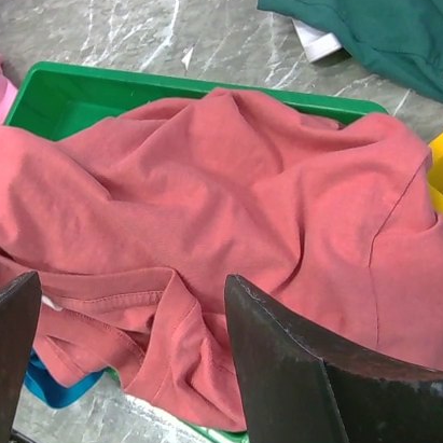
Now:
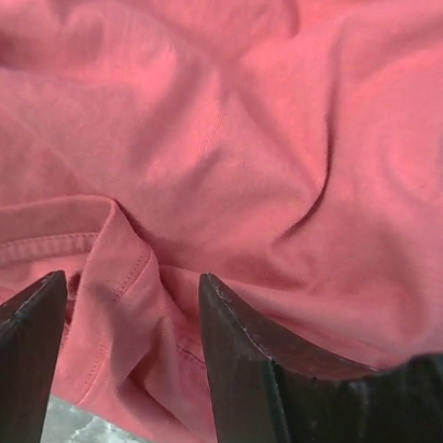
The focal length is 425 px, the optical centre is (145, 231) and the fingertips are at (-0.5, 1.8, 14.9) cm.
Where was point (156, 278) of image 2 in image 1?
[199, 316]
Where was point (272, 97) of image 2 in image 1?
[268, 209]
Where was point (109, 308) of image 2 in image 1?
[171, 335]
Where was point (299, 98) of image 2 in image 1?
[281, 209]
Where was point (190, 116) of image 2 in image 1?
[216, 221]
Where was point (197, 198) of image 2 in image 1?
[222, 268]
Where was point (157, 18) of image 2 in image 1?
[198, 169]
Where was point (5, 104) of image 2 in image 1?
[116, 218]
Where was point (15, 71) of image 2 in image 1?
[123, 202]
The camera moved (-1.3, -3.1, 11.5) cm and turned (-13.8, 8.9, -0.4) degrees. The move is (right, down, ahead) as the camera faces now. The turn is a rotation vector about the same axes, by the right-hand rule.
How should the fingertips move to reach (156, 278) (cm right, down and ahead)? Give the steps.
In image 1: (199, 316)
Lens distortion: small
Corrected for the turn = (199, 316) rotated by (13.8, -8.9, 0.4) degrees = (132, 212)
Parallax in y = 212 - 278 = -66 px
Pixels from centre = 212 - 231 = -19 px
Depth = (focal length · move down - pixels from centre · move ahead) / parallax = (425 · (-3.1) - (-19) · 11.5) / (-66) = (-1317.5 - (-218.5)) / (-66) = -1099 / (-66) = 16.7 cm
Right of the camera = (x - centre x) · depth / focal length = (156 - 145) · 16.7 / 425 = 0.4 cm
Down from the camera = (y - centre y) · depth / focal length = (278 - 231) · 16.7 / 425 = 1.8 cm
Offset = (right, down, depth) - fingertips = (0.4, 1.8, 16.7) - (-0.5, 1.8, 14.9) = (0.9, 0.0, 1.8) cm
Between the fingers? maybe
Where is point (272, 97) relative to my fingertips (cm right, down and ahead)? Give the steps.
In image 1: (268, 209)
Lens distortion: small
Corrected for the turn = (268, 209) rotated by (13.8, -8.9, 0.4) degrees = (203, 106)
Parallax in x = 203 - 272 = -69 px
Pixels from centre = 203 - 145 = 58 px
Depth = (focal length · move right - pixels from centre · move ahead) / parallax = (425 · (-1.3) - 58 · 11.5) / (-69) = (-552.5 - 667) / (-69) = -1219.5 / (-69) = 17.7 cm
Right of the camera = (x - centre x) · depth / focal length = (272 - 145) · 17.7 / 425 = 5.3 cm
Down from the camera = (y - centre y) · depth / focal length = (97 - 231) · 17.7 / 425 = -5.6 cm
Offset = (right, down, depth) - fingertips = (5.3, -5.6, 17.7) - (-0.5, 1.8, 14.9) = (5.8, -7.4, 2.8) cm
Between the fingers? no
